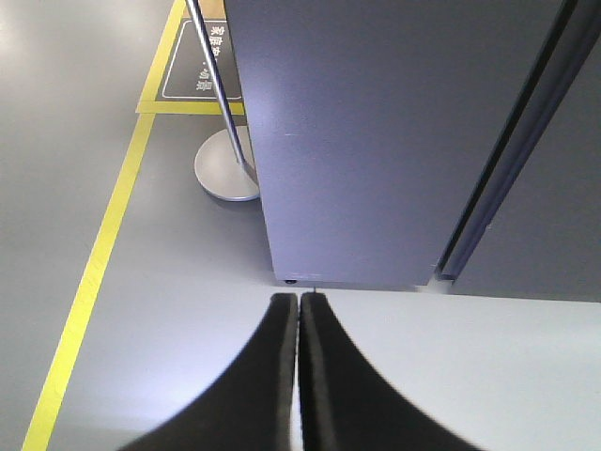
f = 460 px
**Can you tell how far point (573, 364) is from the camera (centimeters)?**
104.4 centimeters

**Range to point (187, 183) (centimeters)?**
137.3 centimeters

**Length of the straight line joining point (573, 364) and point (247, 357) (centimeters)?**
118.3 centimeters

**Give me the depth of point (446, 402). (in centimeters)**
101.5 centimeters

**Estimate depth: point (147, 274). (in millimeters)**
1223 millimeters

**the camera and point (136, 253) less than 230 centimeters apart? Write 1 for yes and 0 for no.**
1

